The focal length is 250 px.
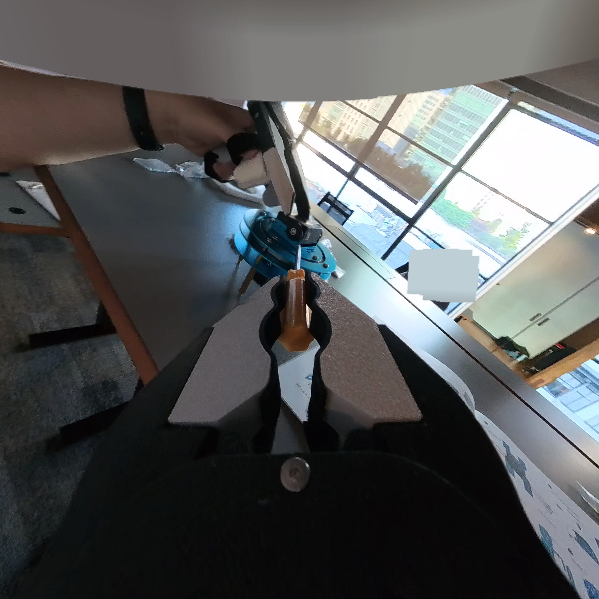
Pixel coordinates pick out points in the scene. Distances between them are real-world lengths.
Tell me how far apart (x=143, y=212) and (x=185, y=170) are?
0.690 feet

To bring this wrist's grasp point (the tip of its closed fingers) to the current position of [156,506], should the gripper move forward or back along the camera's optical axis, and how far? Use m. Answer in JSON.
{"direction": "back", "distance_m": 0.107}

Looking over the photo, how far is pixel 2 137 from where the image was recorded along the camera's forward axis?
23.4 cm

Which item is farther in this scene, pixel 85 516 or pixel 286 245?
pixel 286 245

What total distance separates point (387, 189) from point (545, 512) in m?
3.93

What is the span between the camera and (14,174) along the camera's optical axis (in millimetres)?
914

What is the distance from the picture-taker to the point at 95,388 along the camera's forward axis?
117.3 centimetres

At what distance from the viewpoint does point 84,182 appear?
0.29 meters

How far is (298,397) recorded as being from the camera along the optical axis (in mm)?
220

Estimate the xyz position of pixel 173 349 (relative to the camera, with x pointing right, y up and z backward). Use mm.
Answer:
(-96, -38, -192)

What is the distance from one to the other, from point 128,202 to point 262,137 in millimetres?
190

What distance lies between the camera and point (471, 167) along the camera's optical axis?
3.02m

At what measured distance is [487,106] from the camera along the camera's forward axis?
284.6cm

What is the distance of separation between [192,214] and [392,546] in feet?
1.34

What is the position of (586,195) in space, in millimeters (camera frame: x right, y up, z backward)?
(2829, 1025, -2476)

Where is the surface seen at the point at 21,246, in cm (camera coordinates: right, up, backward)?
(-165.9, 31.6, -150.1)

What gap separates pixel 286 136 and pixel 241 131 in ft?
0.17

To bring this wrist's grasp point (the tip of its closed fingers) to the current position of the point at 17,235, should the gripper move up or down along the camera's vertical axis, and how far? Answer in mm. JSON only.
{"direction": "up", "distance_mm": 379}

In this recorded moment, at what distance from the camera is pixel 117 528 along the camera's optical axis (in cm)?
4.3

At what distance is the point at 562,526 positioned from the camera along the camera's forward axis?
10.89 inches

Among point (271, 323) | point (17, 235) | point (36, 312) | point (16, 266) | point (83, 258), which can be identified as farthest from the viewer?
point (17, 235)

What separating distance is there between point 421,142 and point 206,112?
393.1cm

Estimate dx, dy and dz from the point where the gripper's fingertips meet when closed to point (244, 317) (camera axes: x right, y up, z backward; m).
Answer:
(-0.020, -0.020, 0.053)

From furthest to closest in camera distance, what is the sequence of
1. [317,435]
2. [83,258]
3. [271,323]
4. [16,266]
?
[16,266] → [83,258] → [317,435] → [271,323]

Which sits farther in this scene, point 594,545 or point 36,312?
point 36,312

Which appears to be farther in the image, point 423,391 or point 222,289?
point 222,289

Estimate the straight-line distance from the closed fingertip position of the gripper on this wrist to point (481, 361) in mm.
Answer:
609
